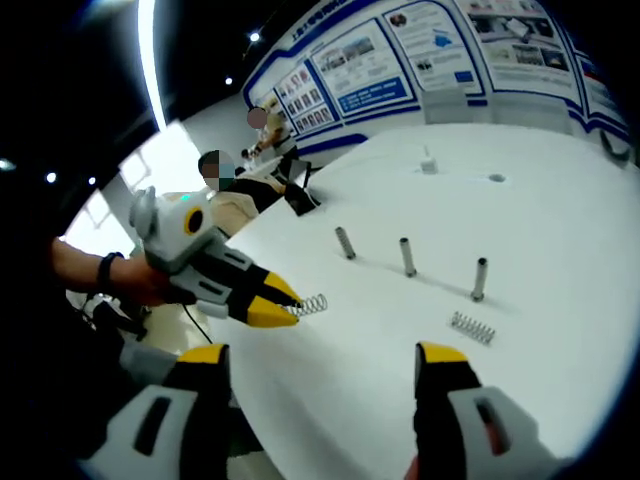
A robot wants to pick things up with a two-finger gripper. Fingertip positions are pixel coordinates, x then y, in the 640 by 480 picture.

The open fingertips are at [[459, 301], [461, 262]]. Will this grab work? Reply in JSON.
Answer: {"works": false, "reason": "slips"}

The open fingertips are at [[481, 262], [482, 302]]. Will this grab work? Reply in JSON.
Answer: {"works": true}

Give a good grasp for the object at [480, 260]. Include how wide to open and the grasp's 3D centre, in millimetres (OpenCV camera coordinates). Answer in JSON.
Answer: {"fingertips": [[465, 270], [495, 293]], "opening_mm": 46, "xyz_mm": [162, 35, 172]}

